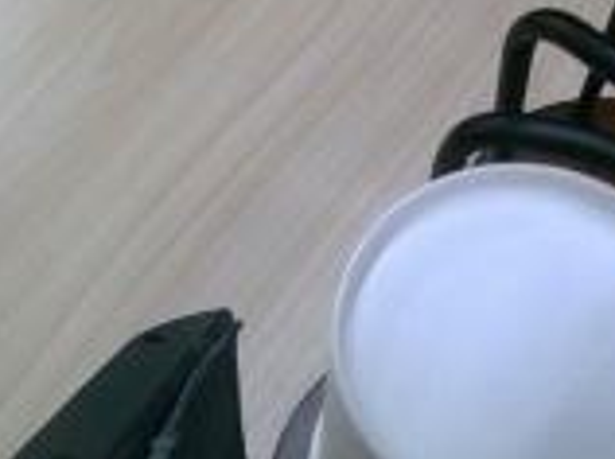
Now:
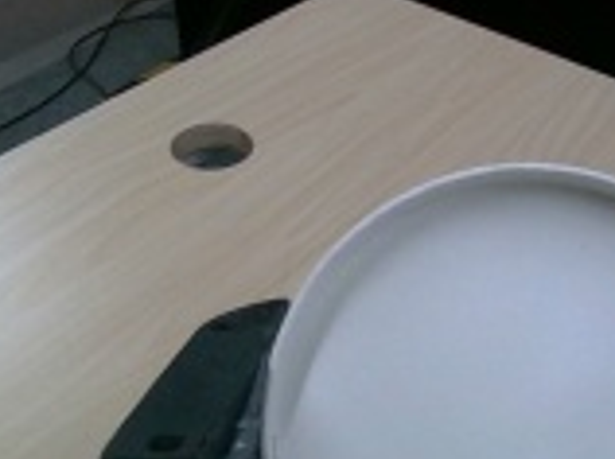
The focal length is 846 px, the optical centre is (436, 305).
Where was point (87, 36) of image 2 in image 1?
out of view
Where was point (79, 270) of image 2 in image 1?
out of view
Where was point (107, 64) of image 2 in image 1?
out of view
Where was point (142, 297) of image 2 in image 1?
[75, 1]
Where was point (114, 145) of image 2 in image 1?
out of view
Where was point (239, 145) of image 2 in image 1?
out of view
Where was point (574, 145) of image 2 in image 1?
out of view
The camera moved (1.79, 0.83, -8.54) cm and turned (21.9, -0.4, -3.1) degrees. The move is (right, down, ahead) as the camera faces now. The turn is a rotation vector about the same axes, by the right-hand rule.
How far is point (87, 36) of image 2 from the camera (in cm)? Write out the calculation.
In image 1: out of view, so can't triangulate
Estimated depth ≈ 192.2 cm
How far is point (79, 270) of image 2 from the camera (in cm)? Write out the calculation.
In image 1: out of view, so can't triangulate
Estimated depth ≈ 42.6 cm
